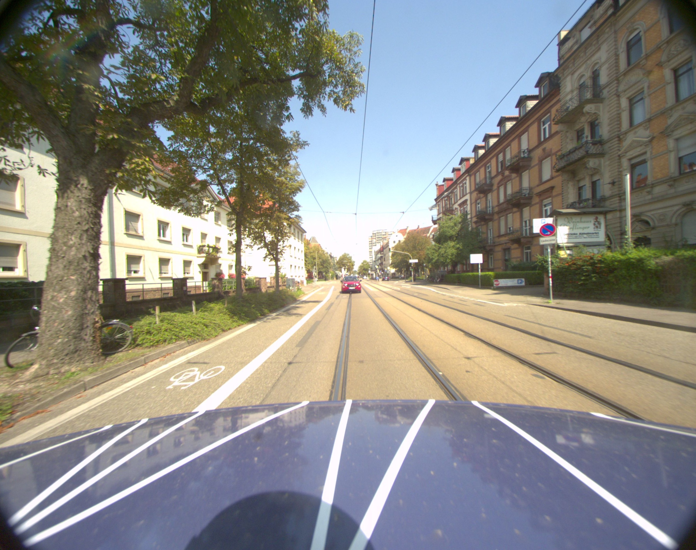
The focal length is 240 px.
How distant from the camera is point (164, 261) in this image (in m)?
19.9

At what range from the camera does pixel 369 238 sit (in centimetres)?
4545

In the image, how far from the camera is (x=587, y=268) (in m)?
11.0

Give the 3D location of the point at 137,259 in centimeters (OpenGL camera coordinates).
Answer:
(-1508, 129, -1744)

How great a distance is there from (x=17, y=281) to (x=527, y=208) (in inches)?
1390

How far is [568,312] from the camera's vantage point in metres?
9.62

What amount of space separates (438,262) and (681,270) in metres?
21.8

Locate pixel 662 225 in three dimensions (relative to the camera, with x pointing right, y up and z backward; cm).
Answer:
(1699, 284, -1327)

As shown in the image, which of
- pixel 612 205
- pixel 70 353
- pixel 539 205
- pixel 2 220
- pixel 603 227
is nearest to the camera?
pixel 70 353

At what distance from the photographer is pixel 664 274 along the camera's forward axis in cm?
856

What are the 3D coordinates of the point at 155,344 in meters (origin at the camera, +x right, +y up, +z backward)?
(-4.46, -1.53, -5.62)

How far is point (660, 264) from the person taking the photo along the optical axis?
8741 millimetres

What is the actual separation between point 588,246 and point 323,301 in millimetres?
15112

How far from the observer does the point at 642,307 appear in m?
9.16

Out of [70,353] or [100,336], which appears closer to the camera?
[70,353]

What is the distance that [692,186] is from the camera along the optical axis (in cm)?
1207

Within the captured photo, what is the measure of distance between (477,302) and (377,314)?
658 cm

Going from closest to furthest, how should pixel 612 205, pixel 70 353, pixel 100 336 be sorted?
pixel 70 353 → pixel 100 336 → pixel 612 205

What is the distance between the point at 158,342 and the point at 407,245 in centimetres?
6445

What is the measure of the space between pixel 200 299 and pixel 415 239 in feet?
190

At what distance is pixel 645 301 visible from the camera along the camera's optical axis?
29.8ft

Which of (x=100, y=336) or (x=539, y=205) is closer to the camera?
(x=100, y=336)

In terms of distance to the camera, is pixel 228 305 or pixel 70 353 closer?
pixel 70 353
